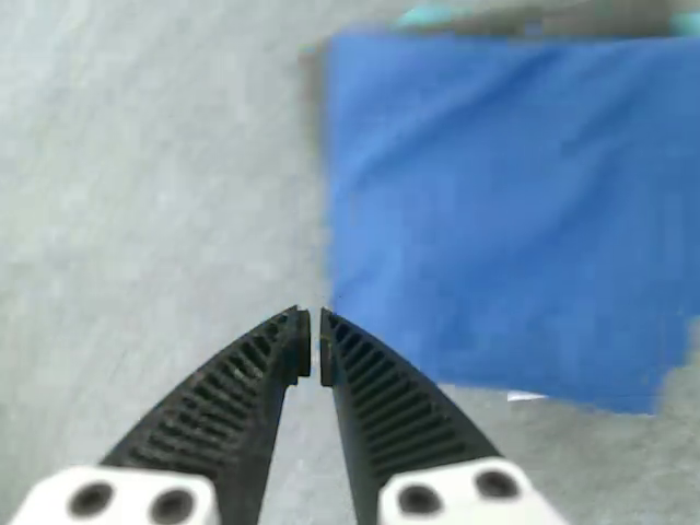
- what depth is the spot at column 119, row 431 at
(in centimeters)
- 28.2 centimeters.
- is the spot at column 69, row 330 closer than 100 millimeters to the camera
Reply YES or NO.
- NO.
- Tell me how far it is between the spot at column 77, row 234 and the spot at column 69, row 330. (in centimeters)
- 5.4 centimeters.
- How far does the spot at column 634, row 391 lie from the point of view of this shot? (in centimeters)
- 25.8 centimeters.
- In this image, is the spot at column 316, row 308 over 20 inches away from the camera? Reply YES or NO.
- NO.
